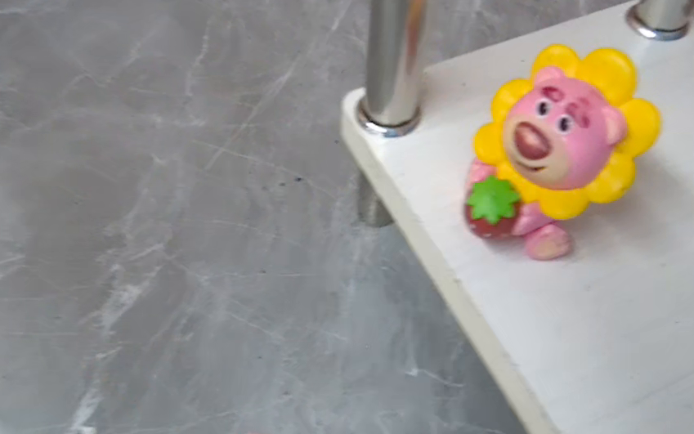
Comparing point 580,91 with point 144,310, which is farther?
point 144,310

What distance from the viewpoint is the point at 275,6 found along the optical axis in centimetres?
43.8

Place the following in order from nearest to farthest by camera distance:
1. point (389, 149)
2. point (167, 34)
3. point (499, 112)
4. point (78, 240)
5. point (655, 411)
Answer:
point (655, 411)
point (499, 112)
point (389, 149)
point (78, 240)
point (167, 34)

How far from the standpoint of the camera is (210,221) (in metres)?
0.310

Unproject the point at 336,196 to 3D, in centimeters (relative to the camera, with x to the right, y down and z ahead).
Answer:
(-0.8, -0.9, 32.5)

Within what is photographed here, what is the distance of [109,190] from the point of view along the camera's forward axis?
1.055 feet

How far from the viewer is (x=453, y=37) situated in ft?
1.381

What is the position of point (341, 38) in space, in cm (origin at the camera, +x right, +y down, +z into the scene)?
(-0.7, -11.8, 41.8)

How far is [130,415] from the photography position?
0.238 meters

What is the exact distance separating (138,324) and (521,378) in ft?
0.603

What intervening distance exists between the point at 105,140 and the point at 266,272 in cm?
14.4

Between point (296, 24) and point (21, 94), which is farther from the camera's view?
point (296, 24)

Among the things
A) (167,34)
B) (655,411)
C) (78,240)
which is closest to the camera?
(655,411)

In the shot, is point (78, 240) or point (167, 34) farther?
point (167, 34)

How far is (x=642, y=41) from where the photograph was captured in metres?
0.311

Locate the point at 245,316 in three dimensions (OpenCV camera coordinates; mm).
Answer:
(-53, 48, 273)

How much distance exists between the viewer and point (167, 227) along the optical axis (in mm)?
306

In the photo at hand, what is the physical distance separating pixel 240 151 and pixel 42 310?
0.470 ft

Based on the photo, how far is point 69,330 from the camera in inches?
10.39

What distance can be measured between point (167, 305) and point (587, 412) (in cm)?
19.7

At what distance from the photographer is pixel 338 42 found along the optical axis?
0.414m

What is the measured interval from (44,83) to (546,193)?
33.8 cm

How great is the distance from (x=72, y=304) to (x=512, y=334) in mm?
216
